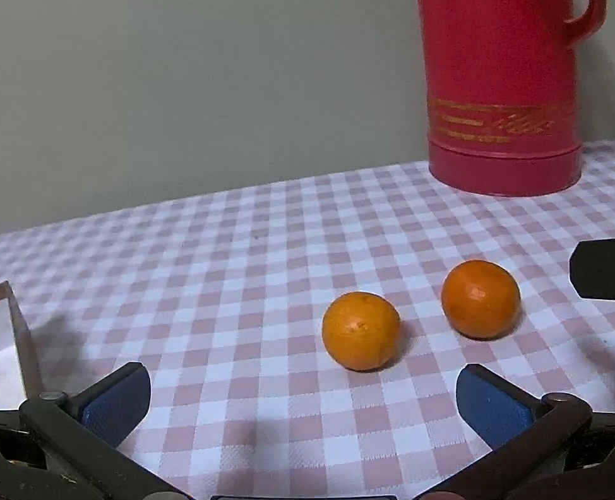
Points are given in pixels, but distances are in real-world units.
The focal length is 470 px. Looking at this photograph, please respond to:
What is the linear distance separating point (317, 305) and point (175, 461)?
0.130 m

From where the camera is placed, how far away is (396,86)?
47.6cm

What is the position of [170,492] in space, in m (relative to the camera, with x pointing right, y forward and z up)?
(-0.021, 0.064, -0.038)

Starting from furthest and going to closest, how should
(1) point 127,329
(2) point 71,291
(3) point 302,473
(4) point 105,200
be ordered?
1. (4) point 105,200
2. (2) point 71,291
3. (1) point 127,329
4. (3) point 302,473

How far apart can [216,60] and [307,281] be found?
0.924 ft

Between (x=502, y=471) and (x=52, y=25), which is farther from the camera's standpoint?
(x=52, y=25)

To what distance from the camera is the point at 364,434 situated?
0.630ft

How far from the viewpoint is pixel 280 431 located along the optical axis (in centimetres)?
20.1

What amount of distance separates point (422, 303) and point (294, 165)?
285 millimetres

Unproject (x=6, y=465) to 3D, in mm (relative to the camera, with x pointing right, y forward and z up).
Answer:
(-50, 61, -36)

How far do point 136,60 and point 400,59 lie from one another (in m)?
0.281

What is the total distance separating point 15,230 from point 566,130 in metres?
0.643

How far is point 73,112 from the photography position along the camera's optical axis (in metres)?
0.478

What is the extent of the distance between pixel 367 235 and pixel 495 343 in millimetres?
148

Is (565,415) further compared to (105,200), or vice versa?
(105,200)

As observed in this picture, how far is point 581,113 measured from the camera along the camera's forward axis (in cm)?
48.5

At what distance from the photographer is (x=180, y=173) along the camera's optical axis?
51.5 centimetres

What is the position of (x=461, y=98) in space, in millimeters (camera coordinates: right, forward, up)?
(129, 369, 127)

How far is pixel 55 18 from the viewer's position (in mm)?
428

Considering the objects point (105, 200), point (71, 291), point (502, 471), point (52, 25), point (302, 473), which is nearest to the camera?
point (502, 471)

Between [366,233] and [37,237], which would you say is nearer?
[366,233]

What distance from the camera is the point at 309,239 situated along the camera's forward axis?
36.5cm

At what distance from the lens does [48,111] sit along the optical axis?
18.72 inches
